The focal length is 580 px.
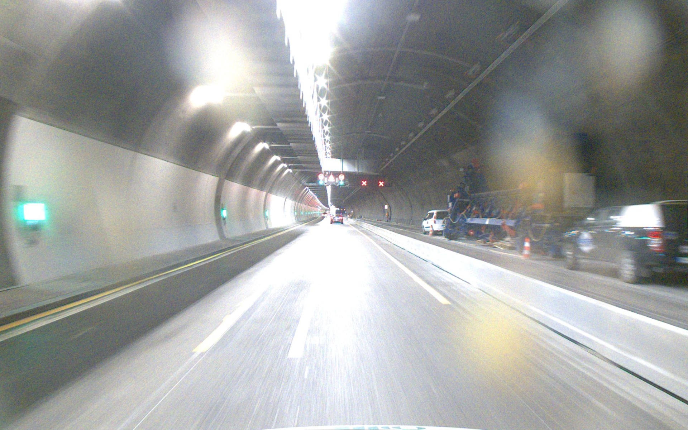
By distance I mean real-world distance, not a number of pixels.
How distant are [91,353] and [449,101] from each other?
87.4 ft

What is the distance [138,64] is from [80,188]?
3.11 metres

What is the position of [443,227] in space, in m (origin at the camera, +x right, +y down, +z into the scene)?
(6.94, 1.11, 43.04)

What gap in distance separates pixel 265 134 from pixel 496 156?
13549mm

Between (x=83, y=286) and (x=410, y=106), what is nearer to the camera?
(x=83, y=286)

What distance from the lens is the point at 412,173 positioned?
63.6m

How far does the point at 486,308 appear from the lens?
961cm

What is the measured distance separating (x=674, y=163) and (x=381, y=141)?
36.4 m

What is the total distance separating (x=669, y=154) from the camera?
715 inches

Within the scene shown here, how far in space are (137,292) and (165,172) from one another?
9.72 metres

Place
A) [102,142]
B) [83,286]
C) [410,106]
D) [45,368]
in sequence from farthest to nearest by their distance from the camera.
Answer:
1. [410,106]
2. [102,142]
3. [83,286]
4. [45,368]

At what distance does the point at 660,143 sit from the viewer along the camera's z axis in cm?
1835

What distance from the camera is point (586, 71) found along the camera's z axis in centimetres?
1898

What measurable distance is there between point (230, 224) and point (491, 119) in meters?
15.2

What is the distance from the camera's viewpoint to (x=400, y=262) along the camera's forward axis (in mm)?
18270

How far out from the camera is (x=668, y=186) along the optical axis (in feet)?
61.5

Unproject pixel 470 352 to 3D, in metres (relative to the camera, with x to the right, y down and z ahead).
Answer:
(1.36, 1.51, 6.50)

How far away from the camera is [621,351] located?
6.01 m

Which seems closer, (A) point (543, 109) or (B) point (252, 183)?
(A) point (543, 109)

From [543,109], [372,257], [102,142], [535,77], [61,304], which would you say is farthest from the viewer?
[543,109]

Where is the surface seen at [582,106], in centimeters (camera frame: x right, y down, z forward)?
(853, -366, 2122)

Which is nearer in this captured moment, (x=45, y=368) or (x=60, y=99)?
(x=45, y=368)

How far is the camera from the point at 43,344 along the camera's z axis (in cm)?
673
